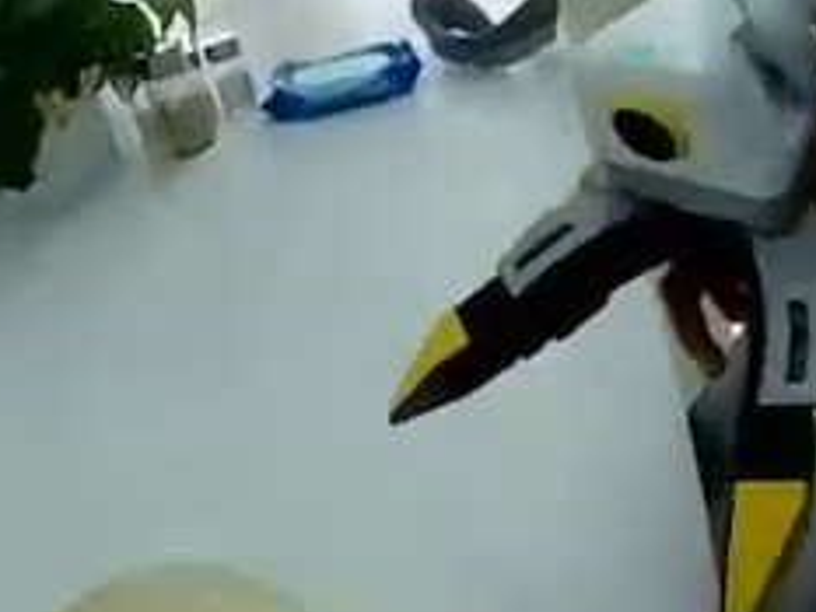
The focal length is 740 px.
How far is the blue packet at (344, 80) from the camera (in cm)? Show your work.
Physical size: about 17.3 cm
Edges: (268, 97), (422, 64)
Size in pixels = sqrt((422 - 268)^2 + (97 - 64)^2) = 157 px
Depth = focal length * physical size / size in pixels = 740 * 17.3 / 157 = 81.5 cm
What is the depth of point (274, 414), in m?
0.466
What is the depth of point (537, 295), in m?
0.274
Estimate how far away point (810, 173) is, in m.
0.196
